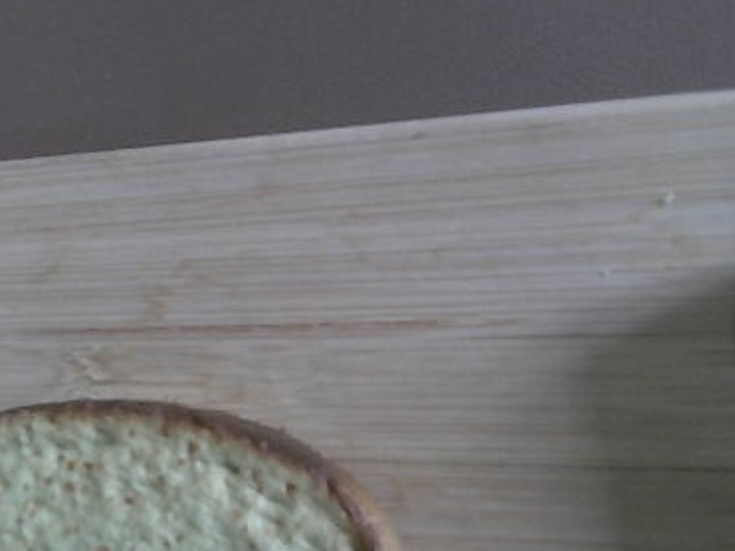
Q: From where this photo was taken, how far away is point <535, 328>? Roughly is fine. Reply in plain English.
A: Roughly 168 mm.
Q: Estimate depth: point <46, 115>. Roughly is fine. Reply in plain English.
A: It's about 217 mm away.
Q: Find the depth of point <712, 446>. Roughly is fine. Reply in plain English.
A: Approximately 159 mm.
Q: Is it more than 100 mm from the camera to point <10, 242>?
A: Yep
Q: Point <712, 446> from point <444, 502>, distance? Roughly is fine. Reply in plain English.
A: Best guess: 46 mm.
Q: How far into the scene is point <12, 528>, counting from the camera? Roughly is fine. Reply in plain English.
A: Estimated at 156 mm.
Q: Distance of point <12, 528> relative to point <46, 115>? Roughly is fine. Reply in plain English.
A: The distance is about 104 mm.
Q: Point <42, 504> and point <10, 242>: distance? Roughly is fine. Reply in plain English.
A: Estimated: 65 mm.
